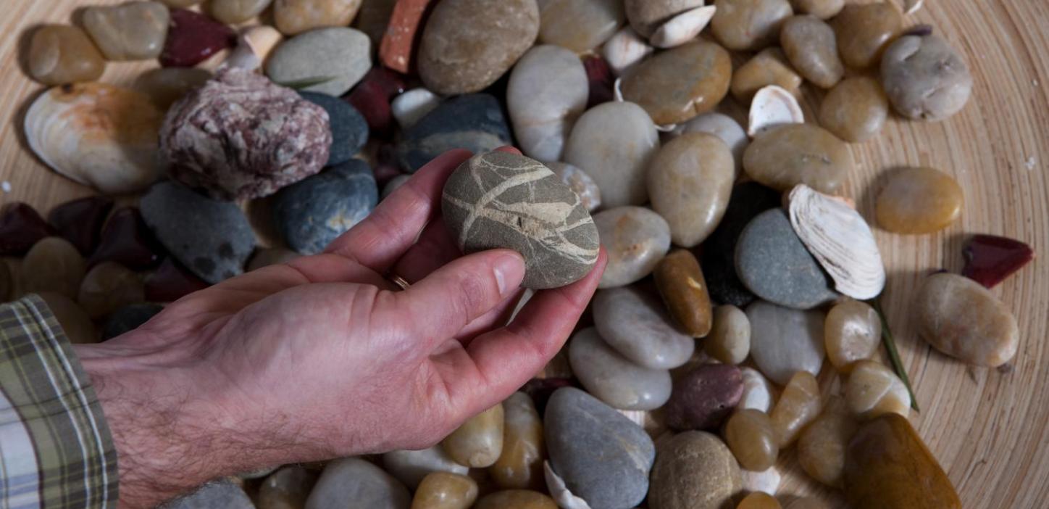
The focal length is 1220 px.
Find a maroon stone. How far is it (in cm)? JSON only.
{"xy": [194, 39], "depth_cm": 70.0}
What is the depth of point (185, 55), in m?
0.699
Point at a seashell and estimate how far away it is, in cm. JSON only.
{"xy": [98, 135], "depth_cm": 66.1}
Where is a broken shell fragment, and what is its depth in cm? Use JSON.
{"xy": [838, 241], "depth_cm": 61.9}
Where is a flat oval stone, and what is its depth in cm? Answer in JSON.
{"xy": [521, 216], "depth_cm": 51.0}
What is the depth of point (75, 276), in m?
0.646
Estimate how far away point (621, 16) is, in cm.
69.6
